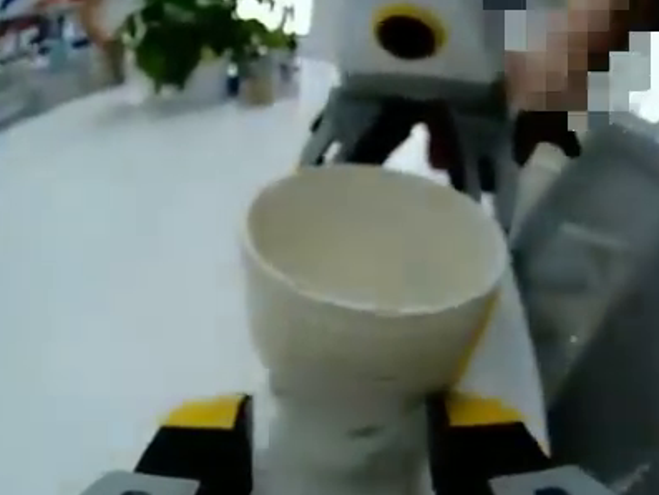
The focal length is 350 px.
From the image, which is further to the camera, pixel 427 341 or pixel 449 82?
pixel 449 82

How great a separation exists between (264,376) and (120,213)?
9.32 inches

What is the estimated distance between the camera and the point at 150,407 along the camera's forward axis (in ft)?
0.497

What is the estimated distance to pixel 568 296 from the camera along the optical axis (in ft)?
0.748

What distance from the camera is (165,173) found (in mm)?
388

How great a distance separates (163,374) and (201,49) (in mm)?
655

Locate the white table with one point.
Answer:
[14, 319]

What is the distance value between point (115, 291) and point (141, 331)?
48 millimetres

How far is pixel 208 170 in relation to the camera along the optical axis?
0.399 meters

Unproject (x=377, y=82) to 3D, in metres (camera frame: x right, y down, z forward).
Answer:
(0.021, -0.072, 0.143)

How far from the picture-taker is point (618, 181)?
217mm

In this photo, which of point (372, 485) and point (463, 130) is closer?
point (372, 485)

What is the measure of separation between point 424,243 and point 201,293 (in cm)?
16.4

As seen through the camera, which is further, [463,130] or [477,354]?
[477,354]

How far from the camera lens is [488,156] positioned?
150 millimetres

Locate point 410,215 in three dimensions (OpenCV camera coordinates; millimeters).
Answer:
(28, -11, 120)

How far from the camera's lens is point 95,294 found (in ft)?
0.697

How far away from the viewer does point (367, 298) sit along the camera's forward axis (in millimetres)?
129
